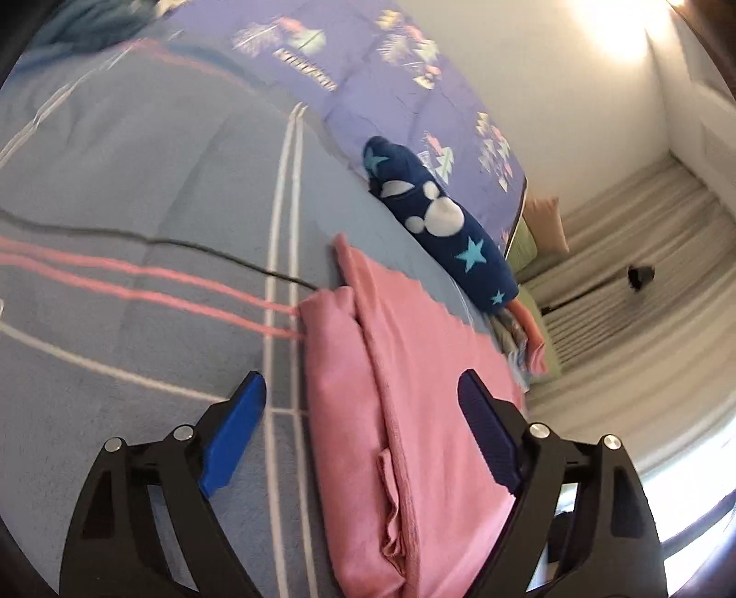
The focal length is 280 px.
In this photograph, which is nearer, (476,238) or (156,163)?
(156,163)

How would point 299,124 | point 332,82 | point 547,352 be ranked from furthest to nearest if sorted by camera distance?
point 547,352 → point 332,82 → point 299,124

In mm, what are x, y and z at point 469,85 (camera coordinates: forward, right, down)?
(875, 440, -898)

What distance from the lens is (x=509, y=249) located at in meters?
1.188

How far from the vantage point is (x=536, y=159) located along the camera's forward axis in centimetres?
117.3

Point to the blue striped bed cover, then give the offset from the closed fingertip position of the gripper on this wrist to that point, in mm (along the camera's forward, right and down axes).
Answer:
(138,184), offset (-11, -137, -104)

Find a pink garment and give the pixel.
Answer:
(405,414)

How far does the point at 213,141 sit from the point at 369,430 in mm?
224

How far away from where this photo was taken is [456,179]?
0.897 m

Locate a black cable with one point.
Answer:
(138,239)

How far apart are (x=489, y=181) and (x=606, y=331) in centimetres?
97.3

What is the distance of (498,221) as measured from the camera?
3.642 feet

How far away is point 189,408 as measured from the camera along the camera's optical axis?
0.083 m

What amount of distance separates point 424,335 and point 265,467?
167mm

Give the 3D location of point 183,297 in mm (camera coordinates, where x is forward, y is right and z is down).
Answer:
(105, -80, -1)

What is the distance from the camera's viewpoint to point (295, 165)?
21.6 cm

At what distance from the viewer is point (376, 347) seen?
145 mm

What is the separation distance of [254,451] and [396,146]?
15.38 inches

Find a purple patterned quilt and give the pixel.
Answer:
(368, 69)

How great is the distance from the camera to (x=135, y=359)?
0.080 m

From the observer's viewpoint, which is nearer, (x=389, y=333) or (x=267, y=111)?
(x=389, y=333)
